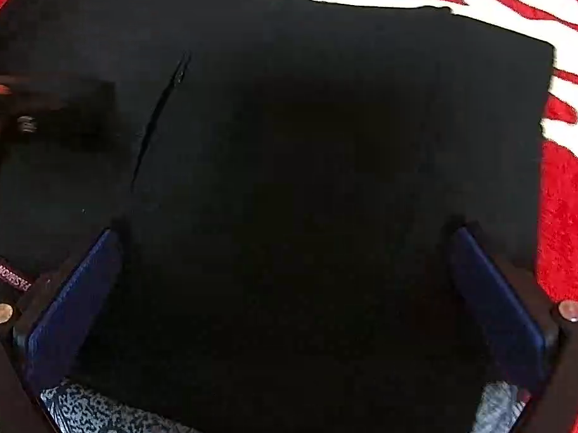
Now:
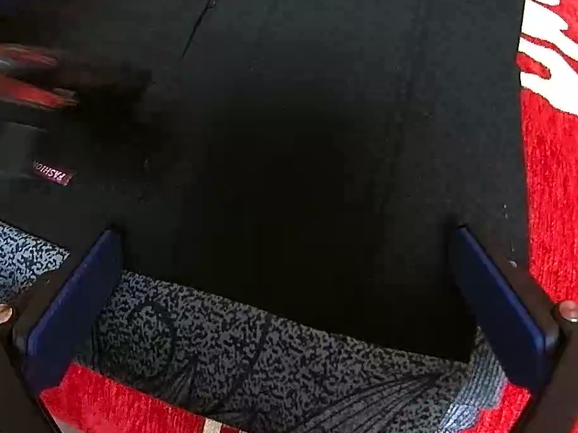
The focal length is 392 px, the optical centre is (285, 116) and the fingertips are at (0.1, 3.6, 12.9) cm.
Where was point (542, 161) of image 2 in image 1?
[562, 232]
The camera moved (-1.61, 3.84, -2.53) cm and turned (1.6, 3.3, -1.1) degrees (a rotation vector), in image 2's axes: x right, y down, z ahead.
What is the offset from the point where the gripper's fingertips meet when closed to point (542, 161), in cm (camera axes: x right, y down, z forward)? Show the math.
In image 1: (562, 232)
Lens distortion: too large to triangulate
Depth ≈ 18.3 cm
Right of the camera ≈ 14.3 cm
Down from the camera ≈ 2.5 cm
From the fingertips = (right, down, depth) - fingertips = (14.3, 2.5, 18.3) - (0.1, 3.6, 12.9) = (14.2, -1.1, 5.4) cm
Is that point where the fingertips would close? no
